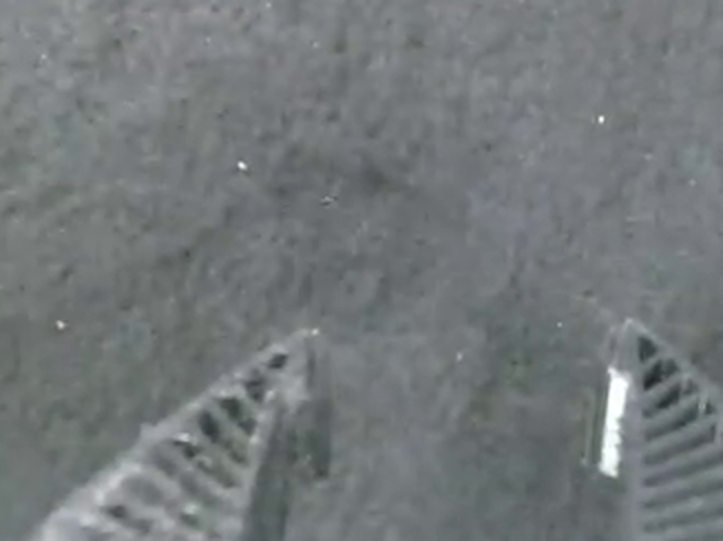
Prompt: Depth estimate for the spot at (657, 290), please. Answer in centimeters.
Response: about 15.1 cm

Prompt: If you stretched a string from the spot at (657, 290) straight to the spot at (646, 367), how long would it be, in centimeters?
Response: about 3.0 cm

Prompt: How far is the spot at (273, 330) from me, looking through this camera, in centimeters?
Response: about 15.8 cm

